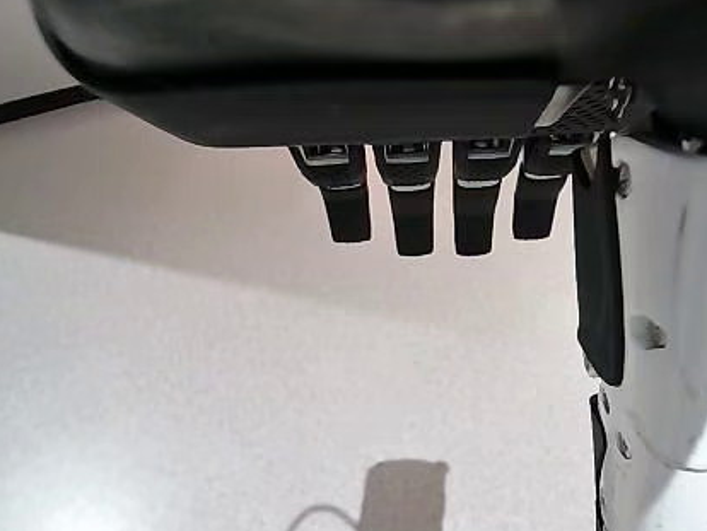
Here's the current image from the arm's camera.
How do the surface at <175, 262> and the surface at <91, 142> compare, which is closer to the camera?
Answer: The surface at <175, 262>, by the look of it.
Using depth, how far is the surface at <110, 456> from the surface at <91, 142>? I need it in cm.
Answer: Just about 58.7 cm.
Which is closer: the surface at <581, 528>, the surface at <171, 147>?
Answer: Should be the surface at <581, 528>.
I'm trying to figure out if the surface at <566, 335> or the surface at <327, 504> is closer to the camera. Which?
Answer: Closer: the surface at <327, 504>
